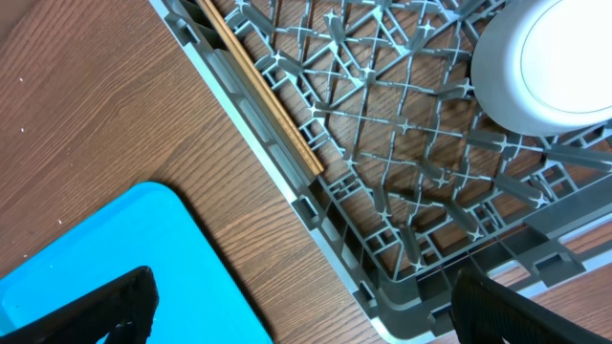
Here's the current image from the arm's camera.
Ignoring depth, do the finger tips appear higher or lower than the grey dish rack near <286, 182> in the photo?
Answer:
lower
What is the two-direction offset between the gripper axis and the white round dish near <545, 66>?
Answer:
16.5 cm right and 4.9 cm up
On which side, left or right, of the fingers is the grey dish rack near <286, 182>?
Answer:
left
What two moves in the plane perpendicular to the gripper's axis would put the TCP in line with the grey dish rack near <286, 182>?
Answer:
1.5 cm left and 4.6 cm down
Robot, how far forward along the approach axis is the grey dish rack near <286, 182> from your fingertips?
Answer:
16.2 cm
